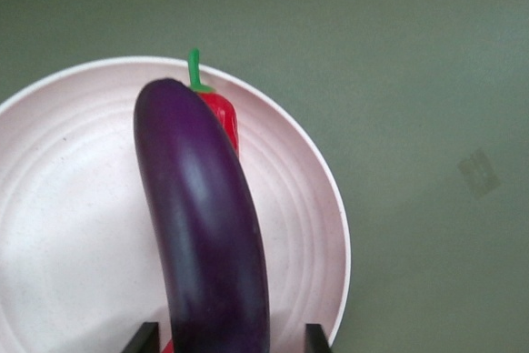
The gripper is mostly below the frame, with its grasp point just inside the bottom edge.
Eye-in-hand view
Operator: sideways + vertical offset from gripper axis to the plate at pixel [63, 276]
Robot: left: 8.9 cm, up: 2.4 cm
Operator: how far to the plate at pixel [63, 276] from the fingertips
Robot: roughly 9.5 cm
